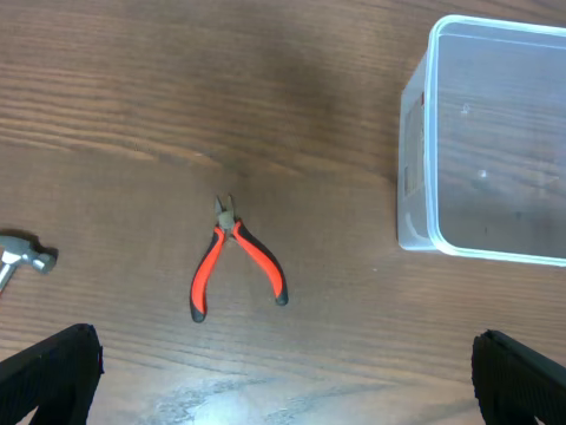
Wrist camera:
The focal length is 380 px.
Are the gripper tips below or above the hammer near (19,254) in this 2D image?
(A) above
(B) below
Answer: B
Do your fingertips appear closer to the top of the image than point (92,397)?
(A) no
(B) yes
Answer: B
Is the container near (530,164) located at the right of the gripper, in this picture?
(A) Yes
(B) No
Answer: A
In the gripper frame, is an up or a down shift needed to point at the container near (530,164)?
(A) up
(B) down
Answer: B
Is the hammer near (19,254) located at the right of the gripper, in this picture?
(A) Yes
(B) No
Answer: B
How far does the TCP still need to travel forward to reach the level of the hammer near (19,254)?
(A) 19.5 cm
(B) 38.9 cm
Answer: A
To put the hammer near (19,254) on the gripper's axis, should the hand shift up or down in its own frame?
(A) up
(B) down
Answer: B
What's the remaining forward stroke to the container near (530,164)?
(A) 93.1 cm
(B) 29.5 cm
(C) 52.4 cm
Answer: B
